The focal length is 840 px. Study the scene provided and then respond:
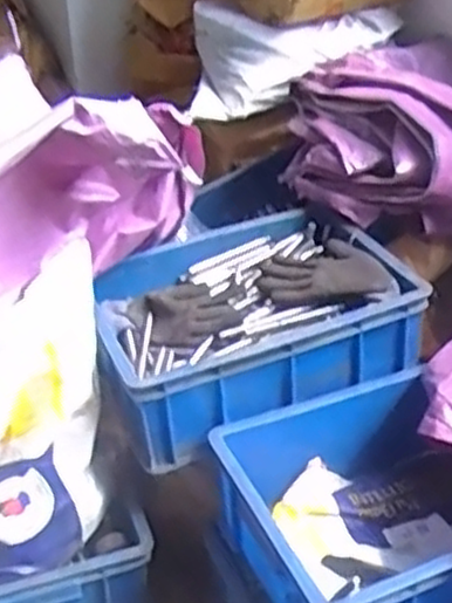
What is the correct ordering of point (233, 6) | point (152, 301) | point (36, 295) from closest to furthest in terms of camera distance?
point (36, 295) → point (152, 301) → point (233, 6)

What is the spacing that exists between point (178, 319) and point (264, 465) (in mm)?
219

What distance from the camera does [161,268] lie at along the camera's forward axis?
1.201 metres

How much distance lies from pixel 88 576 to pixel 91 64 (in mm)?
1270

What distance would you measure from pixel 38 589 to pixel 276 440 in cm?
33.6

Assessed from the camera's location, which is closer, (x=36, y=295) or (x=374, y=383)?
(x=36, y=295)

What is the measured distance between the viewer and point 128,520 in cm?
105.8

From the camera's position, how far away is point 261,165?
59.64 inches

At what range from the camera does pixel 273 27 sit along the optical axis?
140.5 centimetres

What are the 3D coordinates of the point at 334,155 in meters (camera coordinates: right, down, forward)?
(0.158, -0.212, 1.230)

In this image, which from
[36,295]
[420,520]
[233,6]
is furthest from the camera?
[233,6]

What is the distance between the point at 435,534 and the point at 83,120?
2.084ft

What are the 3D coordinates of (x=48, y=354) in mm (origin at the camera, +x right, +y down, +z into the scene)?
(-204, 61, 974)

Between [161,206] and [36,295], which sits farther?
[161,206]

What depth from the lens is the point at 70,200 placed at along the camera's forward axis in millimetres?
1096

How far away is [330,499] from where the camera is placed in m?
1.033

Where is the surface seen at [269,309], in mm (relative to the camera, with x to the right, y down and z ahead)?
(58, 11, 1111)

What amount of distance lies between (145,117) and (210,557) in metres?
0.524

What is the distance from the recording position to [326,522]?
100.8 cm

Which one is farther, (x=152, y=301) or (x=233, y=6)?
(x=233, y=6)

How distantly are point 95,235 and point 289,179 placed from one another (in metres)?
0.329

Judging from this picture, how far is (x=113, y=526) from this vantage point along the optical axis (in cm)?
106.9

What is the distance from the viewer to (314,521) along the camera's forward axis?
1.009 m
